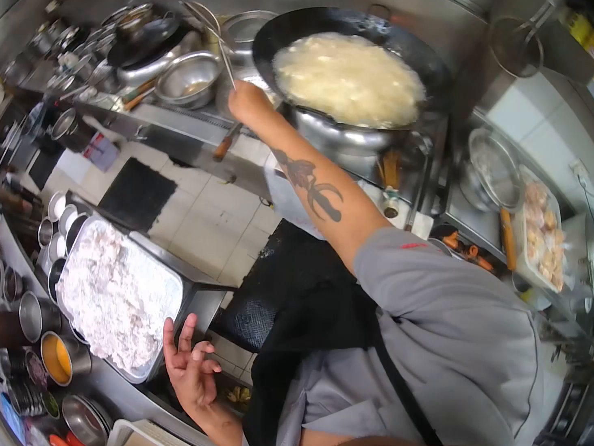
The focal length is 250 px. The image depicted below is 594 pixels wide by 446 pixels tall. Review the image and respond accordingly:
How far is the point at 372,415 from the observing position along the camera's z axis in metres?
0.144

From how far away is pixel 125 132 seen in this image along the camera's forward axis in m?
1.438

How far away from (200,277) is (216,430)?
125.3 cm

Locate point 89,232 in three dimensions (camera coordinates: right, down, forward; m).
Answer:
(-0.655, 0.026, 0.592)

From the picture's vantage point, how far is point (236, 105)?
38.1 cm

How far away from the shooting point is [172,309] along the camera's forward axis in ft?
1.803

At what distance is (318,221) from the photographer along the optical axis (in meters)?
0.375

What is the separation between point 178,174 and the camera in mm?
1605

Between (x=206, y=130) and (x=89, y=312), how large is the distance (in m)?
0.752

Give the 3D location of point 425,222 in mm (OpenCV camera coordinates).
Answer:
(424, -3, 741)

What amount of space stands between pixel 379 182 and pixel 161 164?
1486 mm

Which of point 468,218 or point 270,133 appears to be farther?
point 468,218

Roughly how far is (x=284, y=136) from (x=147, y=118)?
33.49 inches

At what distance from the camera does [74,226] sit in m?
0.579

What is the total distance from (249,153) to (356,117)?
37.8 cm

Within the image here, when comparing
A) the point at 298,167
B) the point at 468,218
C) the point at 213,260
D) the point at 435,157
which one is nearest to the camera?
the point at 298,167

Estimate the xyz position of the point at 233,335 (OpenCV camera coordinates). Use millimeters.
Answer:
(-360, 658, 1320)

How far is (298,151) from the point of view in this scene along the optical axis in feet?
1.193

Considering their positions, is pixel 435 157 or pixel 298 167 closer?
pixel 298 167

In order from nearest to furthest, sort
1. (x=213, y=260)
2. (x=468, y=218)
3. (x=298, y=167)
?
1. (x=298, y=167)
2. (x=468, y=218)
3. (x=213, y=260)

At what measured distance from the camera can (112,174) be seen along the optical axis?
164.9cm

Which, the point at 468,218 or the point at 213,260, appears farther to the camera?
the point at 213,260

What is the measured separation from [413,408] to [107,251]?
2.536 feet
